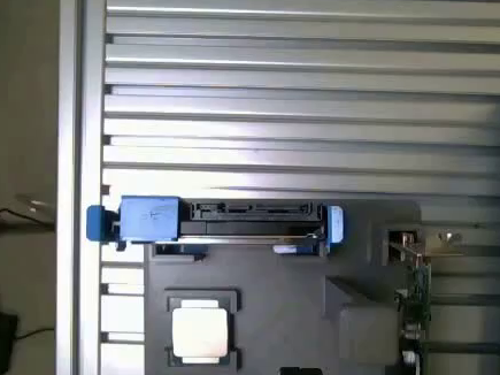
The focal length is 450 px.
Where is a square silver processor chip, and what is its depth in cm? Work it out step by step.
Position in the image: (200, 330)
Endpoints: (172, 333), (228, 333)
Size in pixels = 228 − 172 = 56 px
Actual size ≈ 4.2 cm
Depth = focal length × actual size / size in pixels = 450 × 4.2 / 56 = 33.8 cm
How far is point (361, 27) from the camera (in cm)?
35.4
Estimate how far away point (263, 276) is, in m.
0.355
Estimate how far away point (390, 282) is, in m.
0.355
